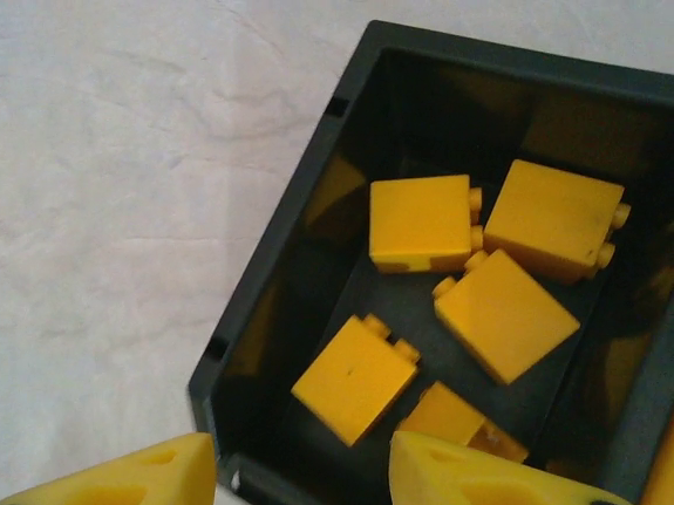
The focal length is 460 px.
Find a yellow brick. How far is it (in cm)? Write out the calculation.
Position in the image: (360, 374)
Endpoints: (321, 418), (386, 341)
Size in pixels = √((386 − 321)² + (418 − 341)²) = 101 px
True size ≈ 3.9 cm
Depth = focal length × true size ÷ size in pixels = 460 × 3.9 ÷ 101 = 17.8 cm
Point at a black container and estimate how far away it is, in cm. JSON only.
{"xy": [428, 102], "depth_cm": 17.5}
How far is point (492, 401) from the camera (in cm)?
18.8
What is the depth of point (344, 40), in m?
0.254
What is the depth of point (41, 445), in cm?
25.7
